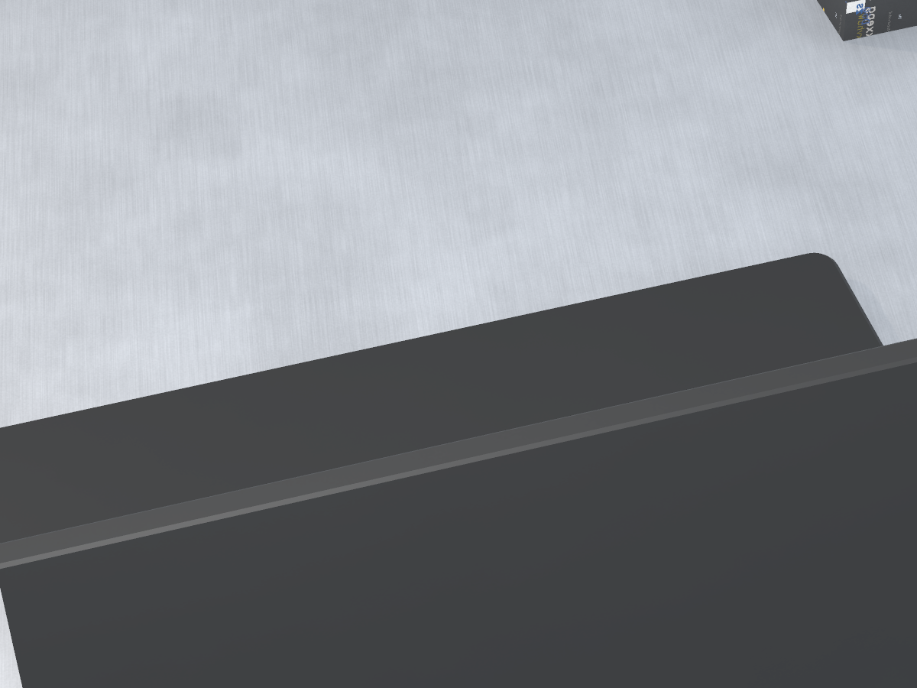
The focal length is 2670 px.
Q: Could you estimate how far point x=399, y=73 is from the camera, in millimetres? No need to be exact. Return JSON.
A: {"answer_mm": 1166}
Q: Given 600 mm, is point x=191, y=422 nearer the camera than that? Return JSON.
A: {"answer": false}
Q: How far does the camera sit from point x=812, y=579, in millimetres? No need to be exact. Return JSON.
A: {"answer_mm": 799}
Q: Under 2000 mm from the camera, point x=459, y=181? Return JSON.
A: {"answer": true}
